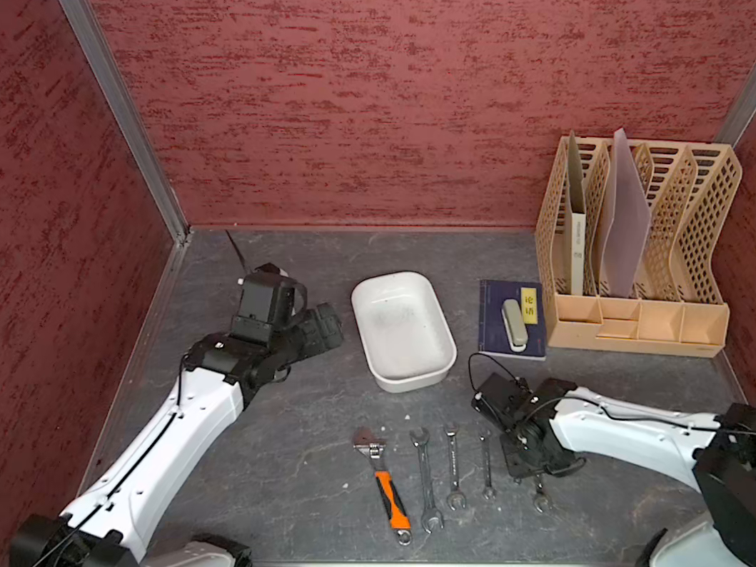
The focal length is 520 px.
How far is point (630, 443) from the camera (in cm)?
54.1
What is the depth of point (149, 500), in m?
0.44
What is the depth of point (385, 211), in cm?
123.5
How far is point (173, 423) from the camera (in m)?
0.49
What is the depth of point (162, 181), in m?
1.13
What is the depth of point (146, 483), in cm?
44.2
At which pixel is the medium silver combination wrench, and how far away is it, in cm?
(456, 500), 84.2 cm
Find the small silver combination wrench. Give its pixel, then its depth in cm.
(489, 488), 86.0 cm
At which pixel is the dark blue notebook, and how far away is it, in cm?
(492, 338), 103.5 cm
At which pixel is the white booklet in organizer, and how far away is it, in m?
(580, 220), 0.858 m
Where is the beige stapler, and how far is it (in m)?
(511, 315), 1.035 m
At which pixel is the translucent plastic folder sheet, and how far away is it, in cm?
(625, 238), 97.5 cm
